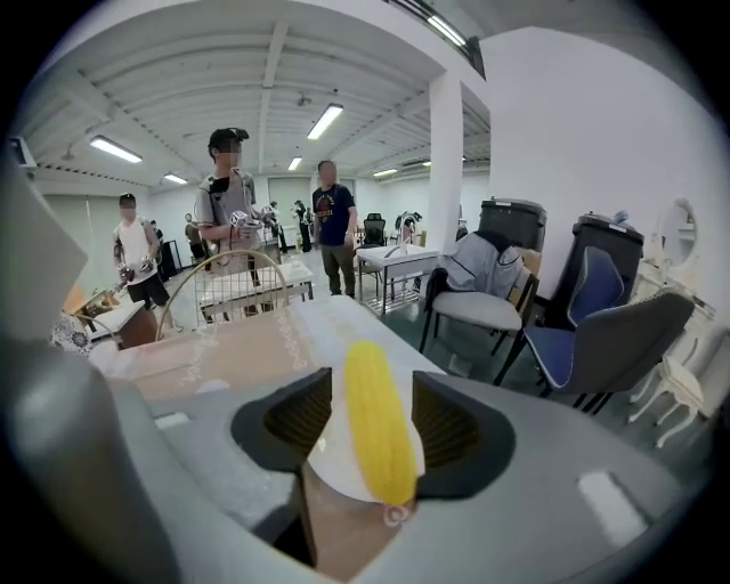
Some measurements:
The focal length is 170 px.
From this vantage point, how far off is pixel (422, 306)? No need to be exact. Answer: 173 cm.
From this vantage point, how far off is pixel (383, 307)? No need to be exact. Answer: 151 cm.
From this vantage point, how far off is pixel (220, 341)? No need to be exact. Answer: 25 cm.
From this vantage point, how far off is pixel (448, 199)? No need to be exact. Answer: 141 cm.
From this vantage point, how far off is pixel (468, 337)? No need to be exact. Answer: 123 cm.
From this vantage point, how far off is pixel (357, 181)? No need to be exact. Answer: 541 cm.
